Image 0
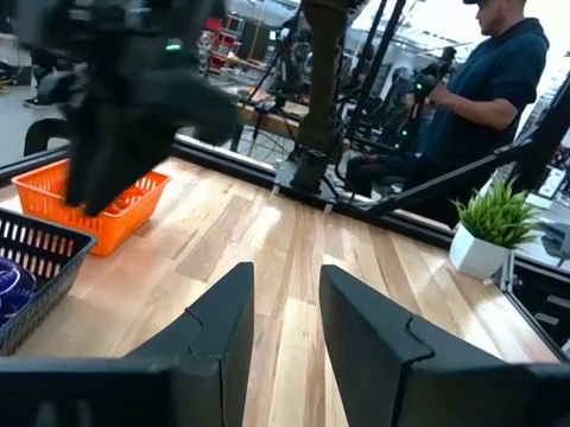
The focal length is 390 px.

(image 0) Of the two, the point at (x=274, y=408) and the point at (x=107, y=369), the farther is the point at (x=274, y=408).
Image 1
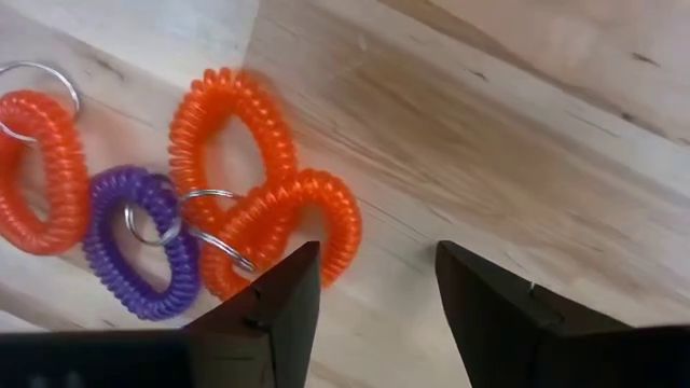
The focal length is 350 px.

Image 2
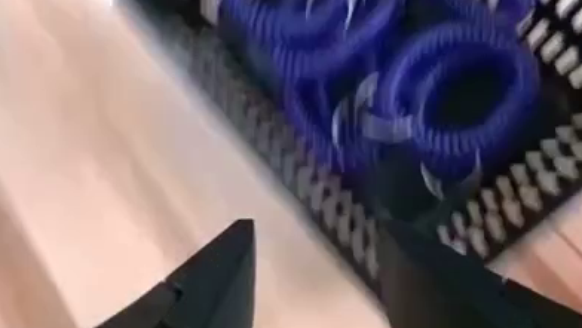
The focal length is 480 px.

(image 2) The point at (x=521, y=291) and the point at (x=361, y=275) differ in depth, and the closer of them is the point at (x=521, y=291).
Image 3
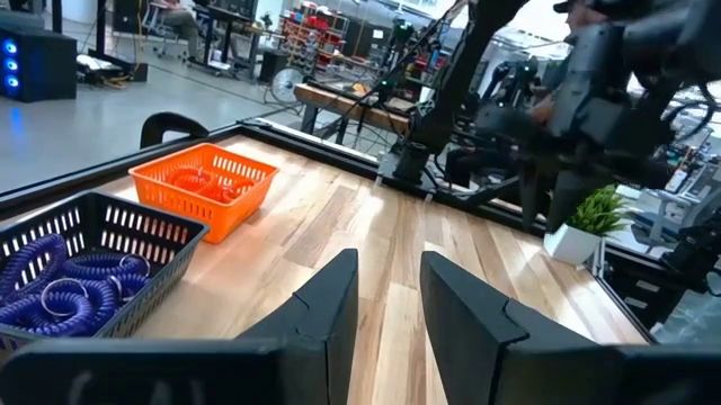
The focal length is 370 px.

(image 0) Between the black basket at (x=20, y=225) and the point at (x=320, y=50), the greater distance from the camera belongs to the point at (x=320, y=50).
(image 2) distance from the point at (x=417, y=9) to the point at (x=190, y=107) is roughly 0.105 m
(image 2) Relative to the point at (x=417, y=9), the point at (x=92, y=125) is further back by 0.047 m.
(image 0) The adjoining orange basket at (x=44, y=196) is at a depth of 0.354 m.
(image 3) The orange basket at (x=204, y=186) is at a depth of 0.461 m.
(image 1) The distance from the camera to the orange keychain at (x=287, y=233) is 0.113 m.
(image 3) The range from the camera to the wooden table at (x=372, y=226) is 0.555 m.
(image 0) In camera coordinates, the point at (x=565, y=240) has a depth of 2.268 m.
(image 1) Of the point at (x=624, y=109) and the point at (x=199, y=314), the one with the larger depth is the point at (x=199, y=314).
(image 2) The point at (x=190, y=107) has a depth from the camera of 0.217 m.
